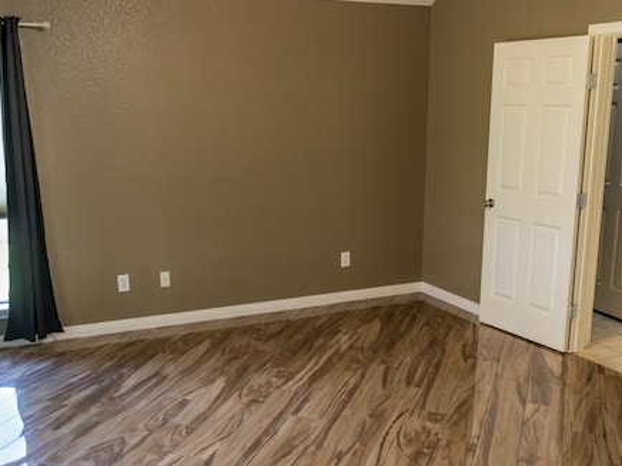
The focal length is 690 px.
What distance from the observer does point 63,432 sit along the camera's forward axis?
3272 mm

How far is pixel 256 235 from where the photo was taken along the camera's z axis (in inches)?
197

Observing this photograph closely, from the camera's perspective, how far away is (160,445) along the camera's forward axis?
3.15 metres

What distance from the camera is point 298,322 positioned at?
16.2ft

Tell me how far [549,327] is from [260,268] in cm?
205

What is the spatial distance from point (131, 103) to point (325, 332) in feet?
6.58

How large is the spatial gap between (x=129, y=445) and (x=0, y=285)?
5.93 ft

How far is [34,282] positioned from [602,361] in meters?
3.55

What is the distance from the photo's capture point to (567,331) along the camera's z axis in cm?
429

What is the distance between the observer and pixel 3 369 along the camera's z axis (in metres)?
4.04

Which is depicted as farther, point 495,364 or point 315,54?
point 315,54

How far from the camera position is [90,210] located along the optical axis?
4467 millimetres

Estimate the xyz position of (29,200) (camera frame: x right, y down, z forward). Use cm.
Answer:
(-173, -20, 418)

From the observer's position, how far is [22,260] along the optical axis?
13.8 ft

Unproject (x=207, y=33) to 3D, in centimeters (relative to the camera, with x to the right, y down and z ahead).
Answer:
(-69, -133, 461)

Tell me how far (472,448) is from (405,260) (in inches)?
102

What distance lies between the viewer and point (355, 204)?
5316 mm

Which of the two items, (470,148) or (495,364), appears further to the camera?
(470,148)

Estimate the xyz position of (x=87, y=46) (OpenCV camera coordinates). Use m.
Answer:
(-1.40, -1.17, 4.30)

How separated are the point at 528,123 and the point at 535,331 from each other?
4.42 feet

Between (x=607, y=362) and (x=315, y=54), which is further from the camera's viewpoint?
(x=315, y=54)
